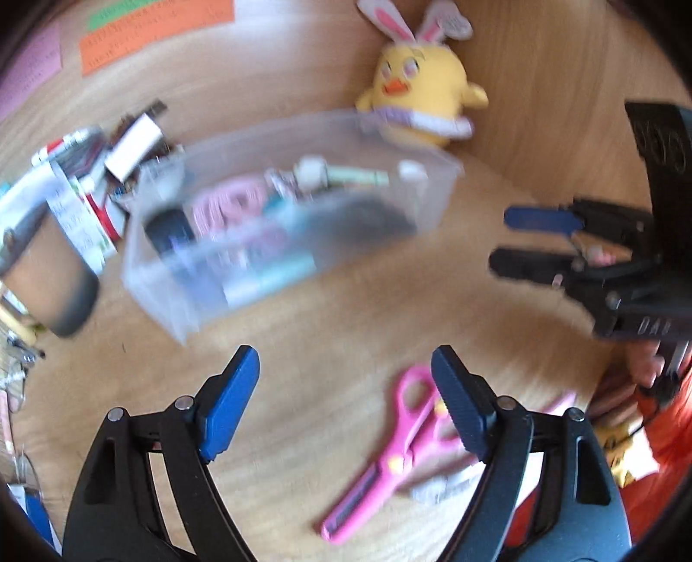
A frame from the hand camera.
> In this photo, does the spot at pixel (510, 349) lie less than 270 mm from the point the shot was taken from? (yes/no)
Yes
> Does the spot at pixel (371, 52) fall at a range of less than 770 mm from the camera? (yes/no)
Yes
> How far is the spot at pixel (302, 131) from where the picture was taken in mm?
258 mm
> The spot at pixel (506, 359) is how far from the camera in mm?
170 mm
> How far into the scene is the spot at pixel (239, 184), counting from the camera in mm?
240 mm
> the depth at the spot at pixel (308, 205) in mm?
150 mm
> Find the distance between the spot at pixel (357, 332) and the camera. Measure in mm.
184 mm
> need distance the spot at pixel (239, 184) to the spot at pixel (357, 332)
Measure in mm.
185 mm
